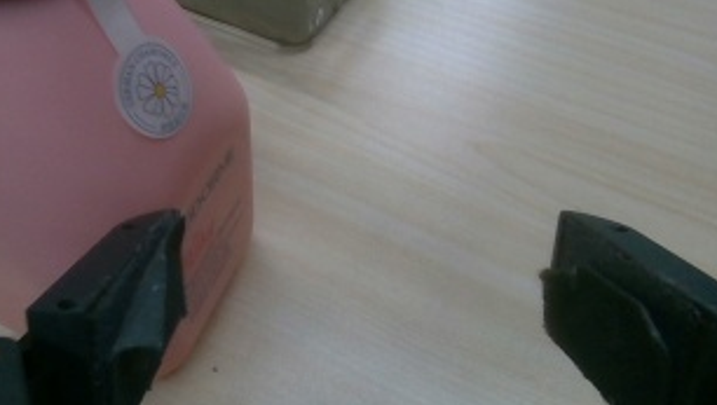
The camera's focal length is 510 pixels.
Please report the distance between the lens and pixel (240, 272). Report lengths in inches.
Approx. 6.7in.

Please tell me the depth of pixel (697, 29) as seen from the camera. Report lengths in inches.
Approx. 11.7in.

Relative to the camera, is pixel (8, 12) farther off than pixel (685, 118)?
No.

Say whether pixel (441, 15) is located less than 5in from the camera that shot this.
No.

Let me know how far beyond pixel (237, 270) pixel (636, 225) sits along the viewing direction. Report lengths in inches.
Approx. 1.4in.

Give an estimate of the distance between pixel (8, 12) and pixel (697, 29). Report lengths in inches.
Approx. 13.2in.

